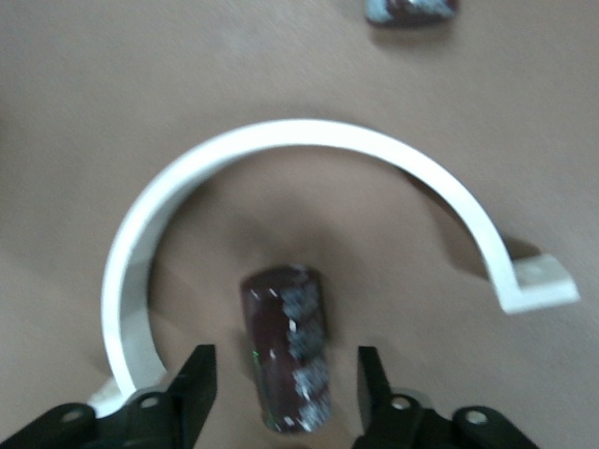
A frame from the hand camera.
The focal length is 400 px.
In the actual world, the spot at pixel (5,59) is how far from the spot at pixel (214,239)? -> 11 cm
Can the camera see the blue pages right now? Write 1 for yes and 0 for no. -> 0
How far away from the viewer does the white curved clip at (287,142) sit? -> 14 cm
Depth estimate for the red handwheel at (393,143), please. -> Not visible
Estimate depth: the spot at pixel (251,162). -> 16 cm
